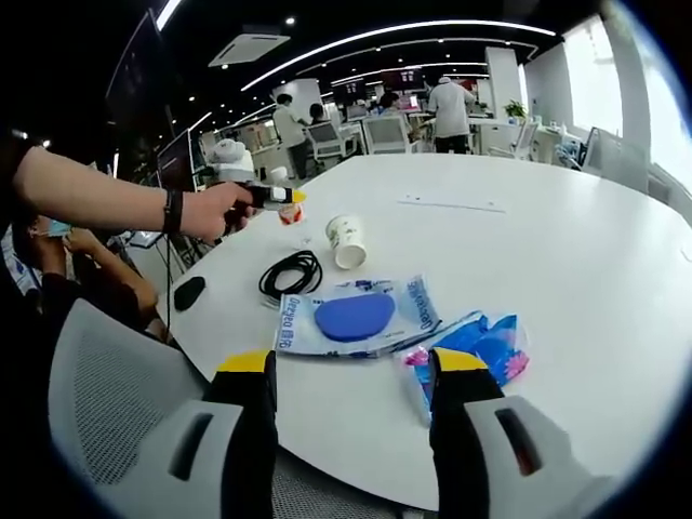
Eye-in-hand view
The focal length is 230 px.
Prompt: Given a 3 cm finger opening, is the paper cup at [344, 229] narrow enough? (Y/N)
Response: N

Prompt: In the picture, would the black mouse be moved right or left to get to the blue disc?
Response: right

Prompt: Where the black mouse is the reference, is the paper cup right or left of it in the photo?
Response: right

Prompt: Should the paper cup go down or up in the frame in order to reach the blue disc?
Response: down

